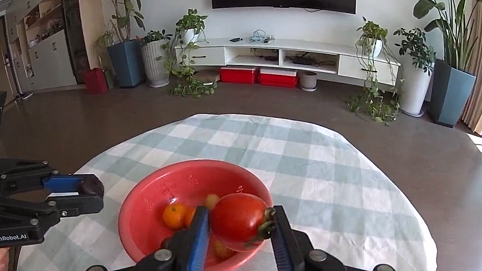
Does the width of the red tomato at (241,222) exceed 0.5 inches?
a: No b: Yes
b
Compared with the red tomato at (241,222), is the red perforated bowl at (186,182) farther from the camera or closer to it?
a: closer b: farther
b
